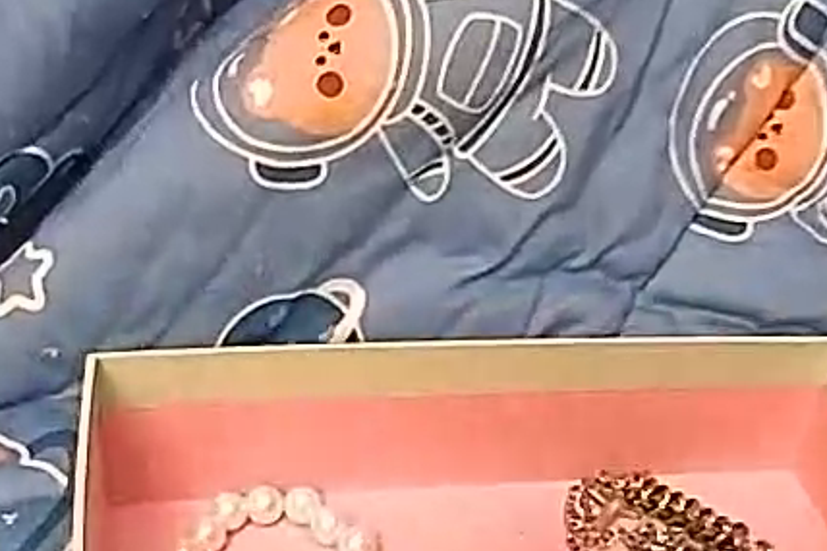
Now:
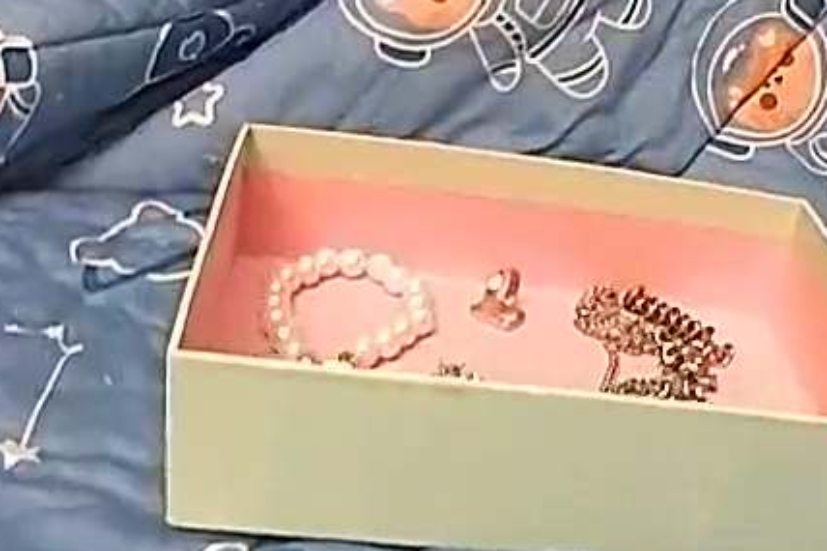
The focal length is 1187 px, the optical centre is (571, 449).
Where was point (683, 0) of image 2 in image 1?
[655, 44]
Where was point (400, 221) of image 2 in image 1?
[321, 438]
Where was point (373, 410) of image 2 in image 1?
out of view
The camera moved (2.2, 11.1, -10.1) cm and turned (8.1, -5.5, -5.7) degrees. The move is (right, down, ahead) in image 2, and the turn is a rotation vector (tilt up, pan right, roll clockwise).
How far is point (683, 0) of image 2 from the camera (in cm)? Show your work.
In image 1: (655, 44)
Lens distortion: too large to triangulate
Depth by eye: about 44.8 cm
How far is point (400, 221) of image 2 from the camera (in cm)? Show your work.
In image 1: (321, 438)
Lens distortion: small
Without the rotation = (321, 438) rotated by (-8.1, 5.5, 5.7) degrees = (431, 586)
Disparity in y = 586 - 221 = 365 px
Pixels from centre = 586 - 449 = 137 px
Depth = (focal length * move down - pixels from centre * move ahead) / disparity = (1187 * 11.1 - 137 * (-10.1)) / 365 = (13175.7 - (-1383.7)) / 365 = 14559.4 / 365 = 39.9 cm
